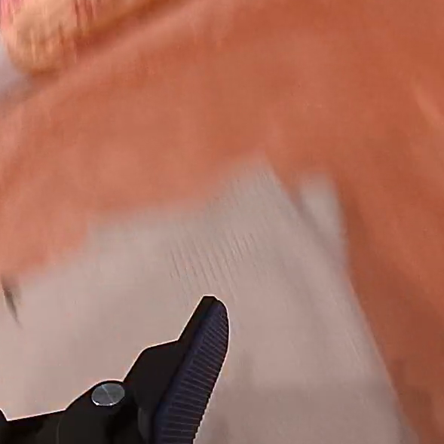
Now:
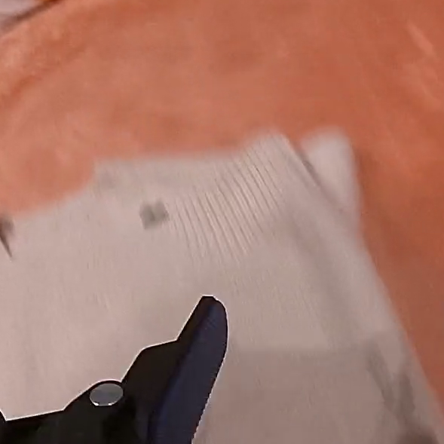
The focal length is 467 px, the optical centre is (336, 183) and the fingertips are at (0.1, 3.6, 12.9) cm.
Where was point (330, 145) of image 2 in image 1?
[330, 226]
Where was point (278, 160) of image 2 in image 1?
[275, 245]
